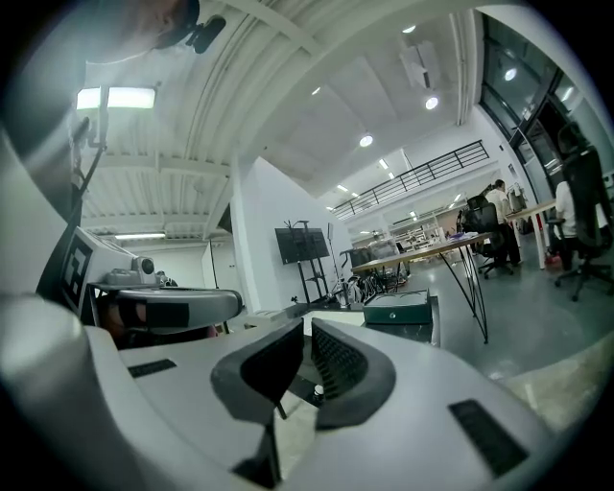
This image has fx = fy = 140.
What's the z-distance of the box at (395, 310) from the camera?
~44.7 centimetres.
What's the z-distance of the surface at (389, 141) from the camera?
~496.2 centimetres.
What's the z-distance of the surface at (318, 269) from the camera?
~308.0 centimetres.
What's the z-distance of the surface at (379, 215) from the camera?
~566.8 centimetres.
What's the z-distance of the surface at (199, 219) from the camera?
~285.2 centimetres.
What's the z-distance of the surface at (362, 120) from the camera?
~407.6 centimetres.
